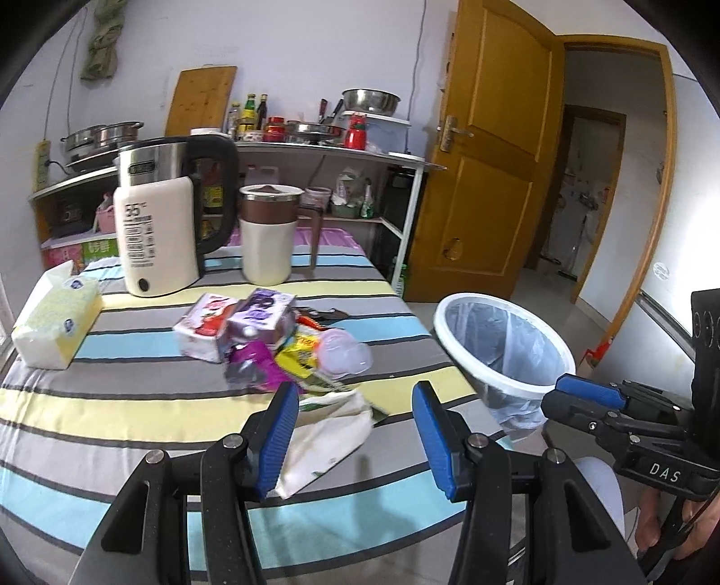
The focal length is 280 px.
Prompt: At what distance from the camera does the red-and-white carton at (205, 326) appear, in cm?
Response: The red-and-white carton at (205, 326) sits about 24.2cm away.

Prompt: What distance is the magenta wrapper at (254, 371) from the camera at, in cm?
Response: That's 20.1cm.

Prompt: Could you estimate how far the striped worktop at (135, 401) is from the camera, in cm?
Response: The depth is 18.3cm.

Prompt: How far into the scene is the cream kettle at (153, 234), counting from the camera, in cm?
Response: Around 27.9cm.

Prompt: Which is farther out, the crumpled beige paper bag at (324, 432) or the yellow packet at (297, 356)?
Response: The yellow packet is further.

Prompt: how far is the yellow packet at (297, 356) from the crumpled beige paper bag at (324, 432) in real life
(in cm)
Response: My estimate is 9.5cm.

